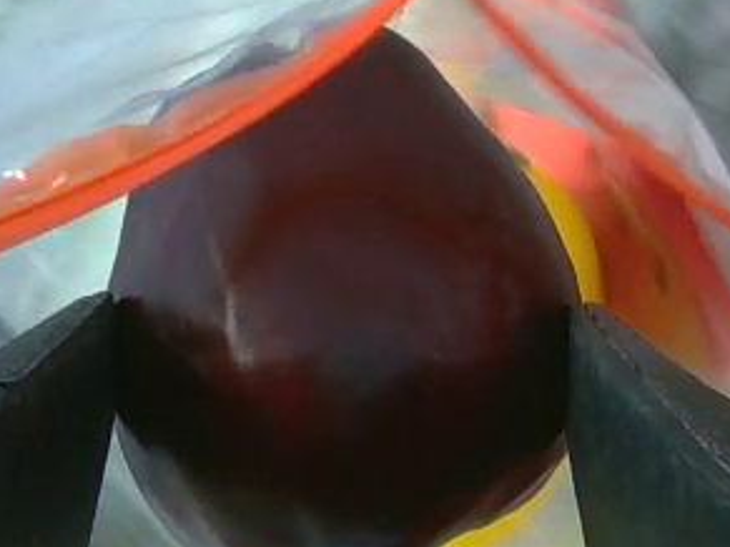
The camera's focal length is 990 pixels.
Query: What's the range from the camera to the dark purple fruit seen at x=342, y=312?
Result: 13.1 centimetres.
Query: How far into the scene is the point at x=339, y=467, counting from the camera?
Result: 13.4 centimetres.
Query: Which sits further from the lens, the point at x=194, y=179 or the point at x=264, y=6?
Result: The point at x=264, y=6.
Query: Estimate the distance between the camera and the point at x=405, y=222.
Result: 13.3 centimetres.
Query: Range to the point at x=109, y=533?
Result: 51.5 centimetres.
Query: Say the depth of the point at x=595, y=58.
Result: 31.3 centimetres.
